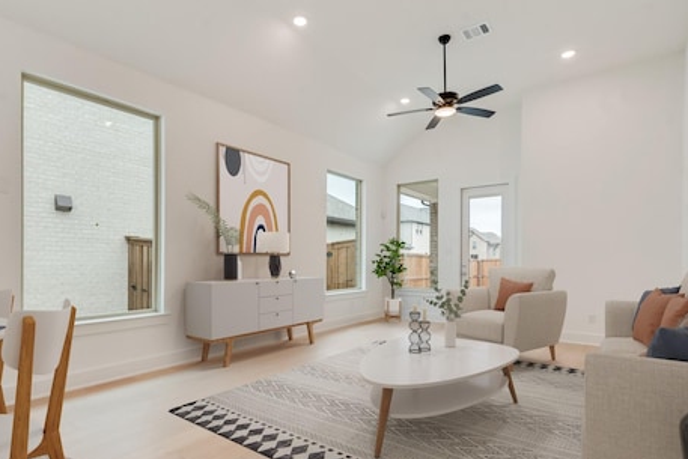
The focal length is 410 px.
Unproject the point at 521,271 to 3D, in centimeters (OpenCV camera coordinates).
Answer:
(187, 46, 439)

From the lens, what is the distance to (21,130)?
2949 millimetres

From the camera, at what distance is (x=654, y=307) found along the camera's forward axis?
2.78m

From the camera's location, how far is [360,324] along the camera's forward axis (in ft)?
21.2

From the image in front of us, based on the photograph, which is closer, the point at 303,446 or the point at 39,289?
the point at 303,446

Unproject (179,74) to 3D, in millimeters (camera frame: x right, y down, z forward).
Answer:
(-1559, -1452, 3961)

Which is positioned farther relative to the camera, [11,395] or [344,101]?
[344,101]

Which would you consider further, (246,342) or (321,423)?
(246,342)

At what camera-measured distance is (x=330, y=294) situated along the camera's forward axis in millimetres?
6066

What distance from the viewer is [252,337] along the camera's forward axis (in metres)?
4.69

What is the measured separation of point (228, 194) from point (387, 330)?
3018mm

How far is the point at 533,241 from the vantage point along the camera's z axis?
17.7 feet

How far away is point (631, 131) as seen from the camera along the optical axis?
16.1ft

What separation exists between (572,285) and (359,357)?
9.40ft

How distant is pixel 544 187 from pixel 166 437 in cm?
504

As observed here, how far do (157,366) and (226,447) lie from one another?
1830mm

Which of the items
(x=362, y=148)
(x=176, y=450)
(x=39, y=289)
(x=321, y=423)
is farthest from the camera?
(x=362, y=148)

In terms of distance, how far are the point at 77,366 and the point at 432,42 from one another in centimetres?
449

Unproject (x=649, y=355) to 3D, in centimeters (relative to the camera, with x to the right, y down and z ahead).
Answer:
(109, 46, 148)

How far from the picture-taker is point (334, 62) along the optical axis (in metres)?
4.80

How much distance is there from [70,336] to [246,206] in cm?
332

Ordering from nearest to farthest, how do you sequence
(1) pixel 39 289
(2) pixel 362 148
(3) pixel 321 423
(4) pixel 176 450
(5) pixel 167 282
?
(4) pixel 176 450 < (3) pixel 321 423 < (1) pixel 39 289 < (5) pixel 167 282 < (2) pixel 362 148

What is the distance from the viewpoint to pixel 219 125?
4439 millimetres
